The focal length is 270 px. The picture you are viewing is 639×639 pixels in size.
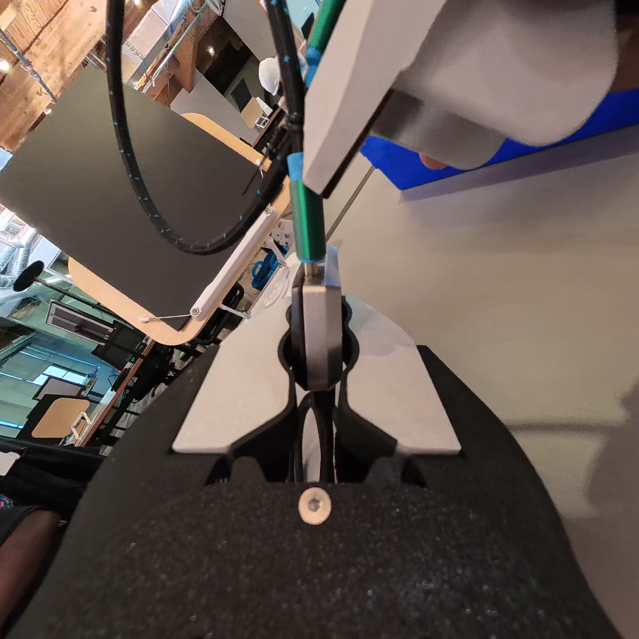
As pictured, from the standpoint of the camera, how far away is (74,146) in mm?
454

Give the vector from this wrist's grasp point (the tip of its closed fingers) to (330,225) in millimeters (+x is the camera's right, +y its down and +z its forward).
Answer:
(25, -185, 412)

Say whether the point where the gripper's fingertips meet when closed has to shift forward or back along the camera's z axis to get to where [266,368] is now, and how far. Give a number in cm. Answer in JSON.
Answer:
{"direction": "back", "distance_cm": 5.9}

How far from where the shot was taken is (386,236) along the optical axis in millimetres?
379

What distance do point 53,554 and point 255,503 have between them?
1.306 meters

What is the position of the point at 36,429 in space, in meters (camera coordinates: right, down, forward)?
(-2.133, 0.831, 2.018)

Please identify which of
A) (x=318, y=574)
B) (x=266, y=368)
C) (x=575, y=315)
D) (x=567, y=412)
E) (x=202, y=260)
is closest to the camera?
(x=318, y=574)

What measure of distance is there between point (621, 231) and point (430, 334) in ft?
0.451

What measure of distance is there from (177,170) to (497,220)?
458 millimetres

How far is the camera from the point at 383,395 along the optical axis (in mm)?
75

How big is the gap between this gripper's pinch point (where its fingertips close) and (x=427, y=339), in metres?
0.142

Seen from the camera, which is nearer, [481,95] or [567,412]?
[481,95]

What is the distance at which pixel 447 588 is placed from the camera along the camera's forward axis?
40mm

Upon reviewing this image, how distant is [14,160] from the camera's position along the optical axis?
463mm

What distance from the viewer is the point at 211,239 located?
42.1 centimetres

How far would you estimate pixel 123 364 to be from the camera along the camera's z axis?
2.856 m

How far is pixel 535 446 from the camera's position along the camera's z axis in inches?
5.98

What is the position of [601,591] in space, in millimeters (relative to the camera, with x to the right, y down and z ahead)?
(119, 115, 113)

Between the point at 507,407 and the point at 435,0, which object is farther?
the point at 507,407

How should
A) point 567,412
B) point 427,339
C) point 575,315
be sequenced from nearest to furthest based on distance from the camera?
point 567,412, point 575,315, point 427,339

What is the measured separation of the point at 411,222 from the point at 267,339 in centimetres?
32.3

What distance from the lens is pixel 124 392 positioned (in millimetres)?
2194

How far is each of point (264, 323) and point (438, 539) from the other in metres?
0.080

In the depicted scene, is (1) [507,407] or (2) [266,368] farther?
(1) [507,407]

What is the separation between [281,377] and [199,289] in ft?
1.255

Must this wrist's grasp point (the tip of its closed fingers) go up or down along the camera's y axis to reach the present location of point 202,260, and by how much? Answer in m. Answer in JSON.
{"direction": "up", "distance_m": 0.082}

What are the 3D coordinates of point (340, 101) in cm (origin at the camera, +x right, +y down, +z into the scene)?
(0.5, -4.9, 6.0)
